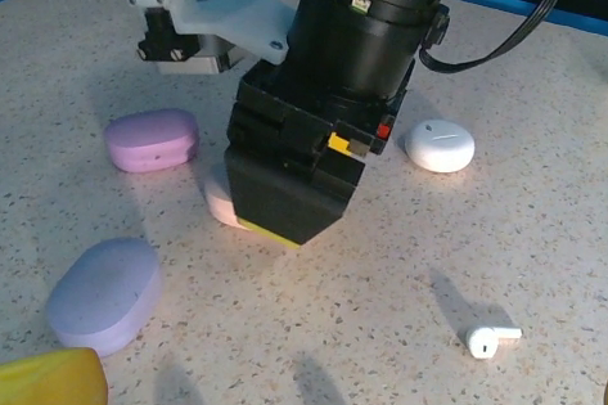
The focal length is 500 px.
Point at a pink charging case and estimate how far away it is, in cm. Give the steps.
Location: (148, 140)
Opposite edges: (108, 149), (197, 131)
Apparent size = sqrt((197 - 108)**2 + (149 - 131)**2) = 91 px
Actual size ~ 5.6 cm
Depth = focal length * actual size / apparent size = 500 * 5.6 / 91 = 30.8 cm
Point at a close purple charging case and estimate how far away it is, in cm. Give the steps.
Location: (103, 301)
Opposite edges: (72, 266), (142, 325)
Apparent size = sqrt((142 - 72)**2 + (325 - 266)**2) = 92 px
Actual size ~ 4.4 cm
Depth = focal length * actual size / apparent size = 500 * 4.4 / 92 = 23.9 cm
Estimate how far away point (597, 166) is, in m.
0.37
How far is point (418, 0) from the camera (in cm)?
19.3
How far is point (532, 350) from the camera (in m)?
0.25
